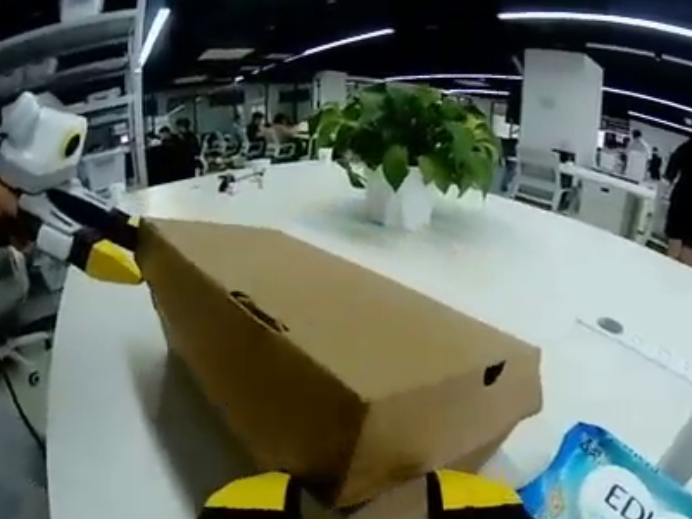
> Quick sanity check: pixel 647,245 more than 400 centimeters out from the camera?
no
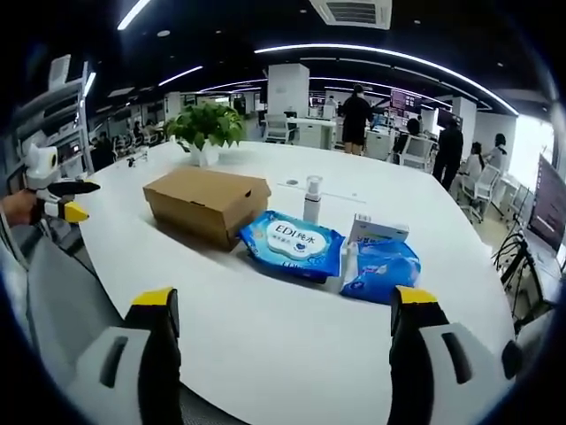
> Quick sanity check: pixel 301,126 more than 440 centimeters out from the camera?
no
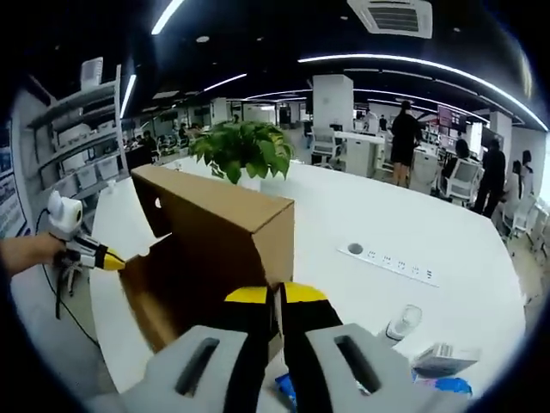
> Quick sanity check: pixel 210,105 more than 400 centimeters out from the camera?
yes
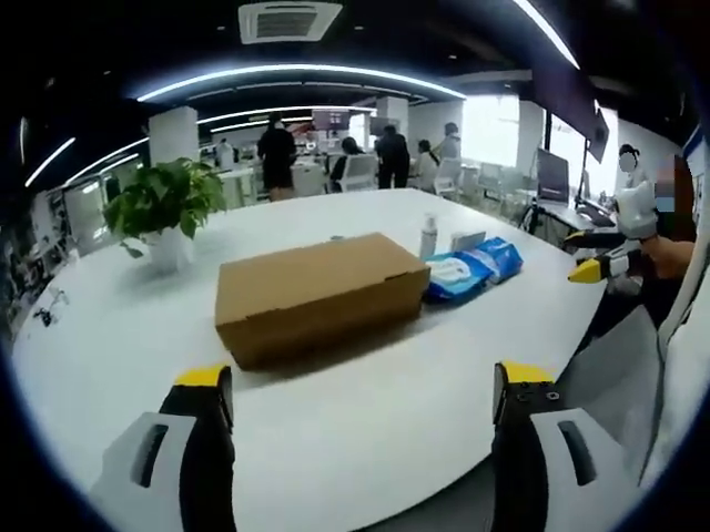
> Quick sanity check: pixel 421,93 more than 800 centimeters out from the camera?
no
